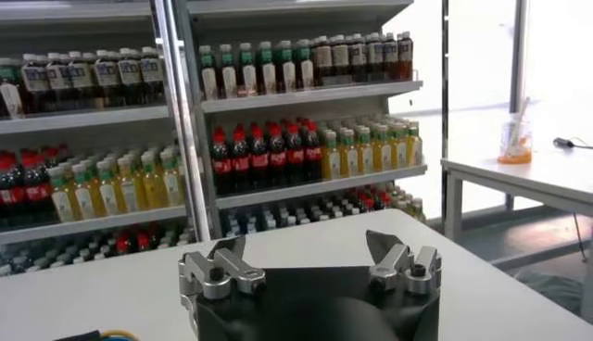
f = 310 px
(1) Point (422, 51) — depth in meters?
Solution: ~1.74 m
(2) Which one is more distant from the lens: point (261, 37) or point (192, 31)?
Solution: Point (261, 37)
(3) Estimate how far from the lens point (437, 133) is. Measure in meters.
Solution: ~1.88 m
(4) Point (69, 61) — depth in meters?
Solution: ~1.03 m
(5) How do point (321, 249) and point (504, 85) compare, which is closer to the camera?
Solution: Point (321, 249)
